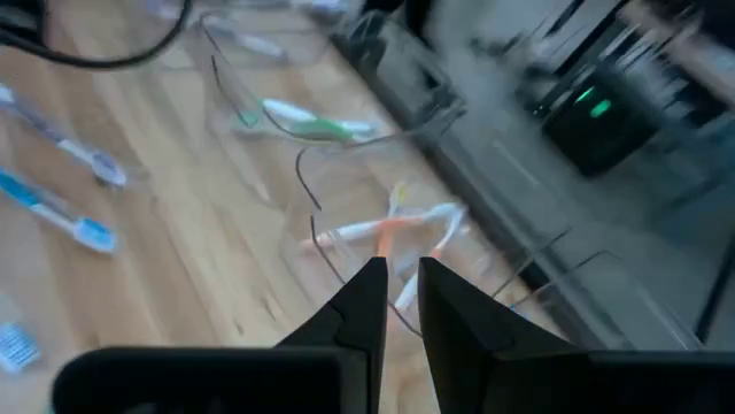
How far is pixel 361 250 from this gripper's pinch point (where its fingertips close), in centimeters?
26.5

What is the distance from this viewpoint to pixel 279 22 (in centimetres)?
55.7

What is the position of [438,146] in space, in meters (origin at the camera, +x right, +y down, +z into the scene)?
(0.097, -0.084, 0.508)

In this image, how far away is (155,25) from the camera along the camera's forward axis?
44.3cm

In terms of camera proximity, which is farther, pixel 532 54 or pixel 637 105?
pixel 532 54

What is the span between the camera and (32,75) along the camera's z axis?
34.0 cm

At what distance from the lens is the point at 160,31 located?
1.445ft

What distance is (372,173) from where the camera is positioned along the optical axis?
17.63 inches

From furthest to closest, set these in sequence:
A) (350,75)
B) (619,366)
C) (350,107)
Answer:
(350,75) → (350,107) → (619,366)

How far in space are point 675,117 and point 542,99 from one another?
863mm

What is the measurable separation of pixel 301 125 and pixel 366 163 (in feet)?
0.291

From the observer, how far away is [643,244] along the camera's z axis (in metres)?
2.413

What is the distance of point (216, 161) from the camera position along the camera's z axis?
14.45 inches

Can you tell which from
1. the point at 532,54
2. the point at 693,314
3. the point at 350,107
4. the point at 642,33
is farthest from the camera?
the point at 532,54

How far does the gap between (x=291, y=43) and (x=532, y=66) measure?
3.344 metres

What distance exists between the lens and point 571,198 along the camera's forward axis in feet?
7.802

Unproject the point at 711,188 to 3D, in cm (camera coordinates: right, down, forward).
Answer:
(234.3, -13.9, 252.0)

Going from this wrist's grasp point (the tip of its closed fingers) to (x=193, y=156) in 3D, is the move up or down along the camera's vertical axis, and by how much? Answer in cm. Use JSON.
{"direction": "up", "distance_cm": 6.8}

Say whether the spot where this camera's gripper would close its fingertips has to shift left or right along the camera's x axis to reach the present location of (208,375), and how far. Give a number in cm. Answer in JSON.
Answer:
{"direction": "left", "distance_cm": 2.6}

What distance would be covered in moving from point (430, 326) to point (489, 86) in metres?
3.054

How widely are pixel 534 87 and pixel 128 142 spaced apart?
134.32 inches

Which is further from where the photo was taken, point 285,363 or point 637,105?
point 637,105

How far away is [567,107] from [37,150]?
2927 mm

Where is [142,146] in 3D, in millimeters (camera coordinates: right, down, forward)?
(-207, -57, 343)

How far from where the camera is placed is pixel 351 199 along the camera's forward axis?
1.342 feet

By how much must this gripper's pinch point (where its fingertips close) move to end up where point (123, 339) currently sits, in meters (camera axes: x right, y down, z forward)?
(-0.175, 0.070, 0.142)

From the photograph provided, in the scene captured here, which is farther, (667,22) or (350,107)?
(667,22)
